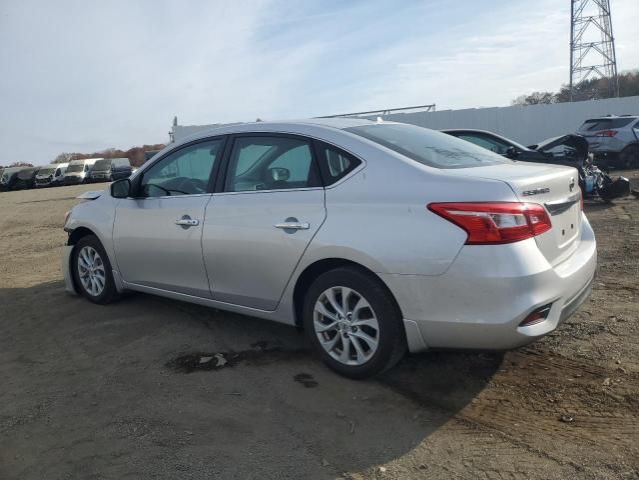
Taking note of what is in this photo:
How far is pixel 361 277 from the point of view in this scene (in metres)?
3.39

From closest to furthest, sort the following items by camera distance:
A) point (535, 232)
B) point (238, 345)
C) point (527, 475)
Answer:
point (527, 475) → point (535, 232) → point (238, 345)

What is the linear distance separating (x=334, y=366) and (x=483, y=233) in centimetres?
134

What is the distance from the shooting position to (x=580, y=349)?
3.85 meters

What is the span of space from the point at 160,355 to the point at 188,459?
1.49m

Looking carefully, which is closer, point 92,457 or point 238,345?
point 92,457

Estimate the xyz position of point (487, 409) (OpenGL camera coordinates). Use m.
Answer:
(0.96, -0.96, -3.21)

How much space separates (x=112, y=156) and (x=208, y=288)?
183 ft

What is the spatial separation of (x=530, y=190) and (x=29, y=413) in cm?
322

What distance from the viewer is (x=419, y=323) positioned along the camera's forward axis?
3221 millimetres

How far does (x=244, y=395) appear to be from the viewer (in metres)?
3.54

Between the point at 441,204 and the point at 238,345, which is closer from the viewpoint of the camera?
the point at 441,204

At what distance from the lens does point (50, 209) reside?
56.6ft

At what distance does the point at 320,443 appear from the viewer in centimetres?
296

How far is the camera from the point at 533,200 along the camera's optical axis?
123 inches

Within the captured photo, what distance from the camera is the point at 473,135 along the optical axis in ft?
32.0

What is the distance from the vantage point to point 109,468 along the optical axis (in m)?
2.81

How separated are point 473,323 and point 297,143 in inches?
68.2

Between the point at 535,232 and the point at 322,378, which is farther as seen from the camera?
the point at 322,378

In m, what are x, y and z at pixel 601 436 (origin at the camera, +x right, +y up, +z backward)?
(1.42, -0.99, -2.85)

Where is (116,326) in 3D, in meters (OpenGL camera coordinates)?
(-1.76, -0.75, -4.89)

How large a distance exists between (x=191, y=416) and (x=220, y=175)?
1.82 m

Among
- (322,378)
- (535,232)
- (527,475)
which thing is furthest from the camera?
(322,378)
